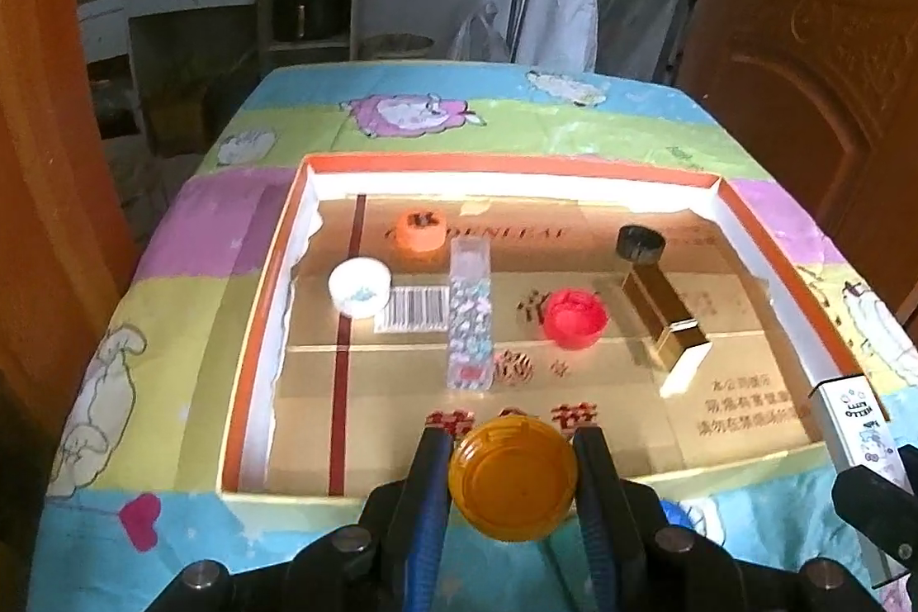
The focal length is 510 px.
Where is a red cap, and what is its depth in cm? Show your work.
Position in the image: (574, 316)
Opposite edges: (541, 319), (608, 319)
Apparent size = 608 - 541 = 67 px
Actual size ≈ 3.5 cm
Distance = focal length * actual size / apparent size = 510 * 3.5 / 67 = 26.6 cm
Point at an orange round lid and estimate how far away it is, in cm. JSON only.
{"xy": [513, 481], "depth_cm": 11.5}
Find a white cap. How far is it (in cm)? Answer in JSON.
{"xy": [360, 287], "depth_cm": 24.0}
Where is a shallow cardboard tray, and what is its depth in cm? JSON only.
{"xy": [257, 329], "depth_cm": 20.0}
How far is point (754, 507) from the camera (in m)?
0.20
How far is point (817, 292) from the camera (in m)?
0.33
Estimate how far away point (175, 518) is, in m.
0.16
